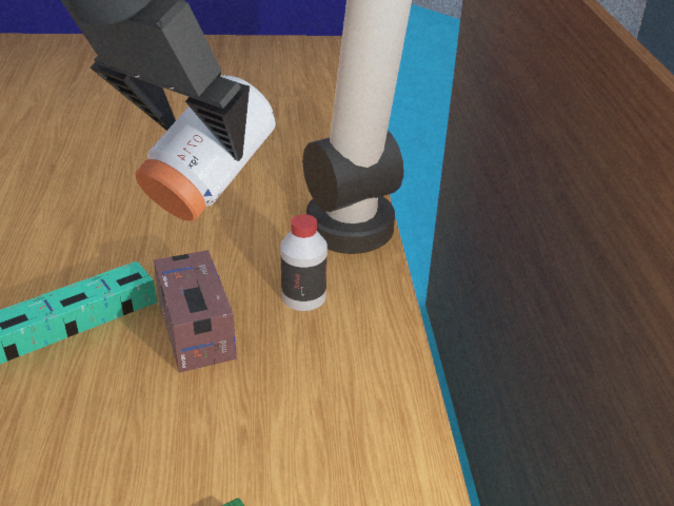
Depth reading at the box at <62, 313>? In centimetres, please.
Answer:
88.6
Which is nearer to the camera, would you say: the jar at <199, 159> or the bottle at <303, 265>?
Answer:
jar
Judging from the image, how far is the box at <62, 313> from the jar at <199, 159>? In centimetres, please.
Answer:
39.0
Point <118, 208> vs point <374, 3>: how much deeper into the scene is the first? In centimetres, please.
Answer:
28.8
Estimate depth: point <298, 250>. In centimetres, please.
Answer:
90.7
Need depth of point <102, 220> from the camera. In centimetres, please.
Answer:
109.7
